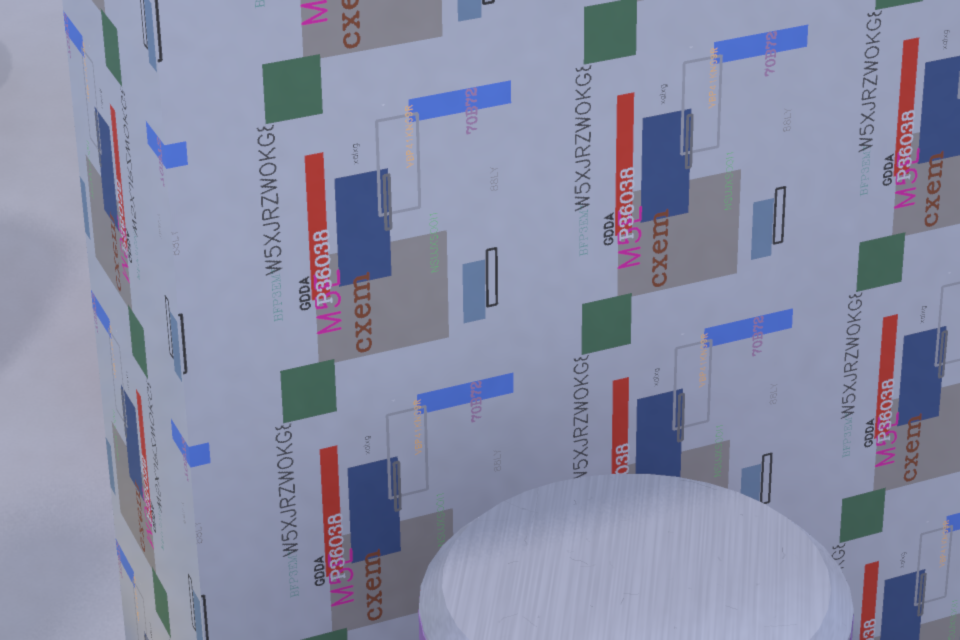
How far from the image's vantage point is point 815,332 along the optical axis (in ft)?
1.675

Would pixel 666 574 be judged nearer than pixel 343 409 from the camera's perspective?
Yes

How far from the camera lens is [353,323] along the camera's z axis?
0.466m

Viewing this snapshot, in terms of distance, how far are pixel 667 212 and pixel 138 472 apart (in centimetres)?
11.8

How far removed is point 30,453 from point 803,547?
29.4 cm

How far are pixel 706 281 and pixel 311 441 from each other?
0.083m

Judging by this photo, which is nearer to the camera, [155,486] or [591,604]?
[591,604]

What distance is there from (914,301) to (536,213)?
3.60 inches

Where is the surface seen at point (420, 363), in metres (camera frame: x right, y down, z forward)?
(-0.011, 0.008, 0.476)

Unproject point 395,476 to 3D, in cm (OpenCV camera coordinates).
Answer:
(-1.6, 3.0, 48.5)

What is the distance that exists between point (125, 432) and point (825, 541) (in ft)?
0.482

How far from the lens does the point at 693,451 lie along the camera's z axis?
512mm

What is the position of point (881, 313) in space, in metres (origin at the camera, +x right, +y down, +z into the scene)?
(0.080, -0.001, 0.515)

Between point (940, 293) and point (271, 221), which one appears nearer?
point (271, 221)

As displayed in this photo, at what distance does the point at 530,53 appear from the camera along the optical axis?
0.455m

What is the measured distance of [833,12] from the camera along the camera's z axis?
47.7 centimetres

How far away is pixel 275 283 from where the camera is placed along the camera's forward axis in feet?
1.493

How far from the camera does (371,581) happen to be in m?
0.494

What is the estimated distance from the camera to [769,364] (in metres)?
0.509

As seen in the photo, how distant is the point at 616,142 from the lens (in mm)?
471

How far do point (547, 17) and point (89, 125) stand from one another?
93 millimetres

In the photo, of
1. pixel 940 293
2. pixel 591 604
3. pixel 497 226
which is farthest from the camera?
pixel 940 293

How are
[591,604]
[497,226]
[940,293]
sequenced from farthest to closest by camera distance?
[940,293], [497,226], [591,604]
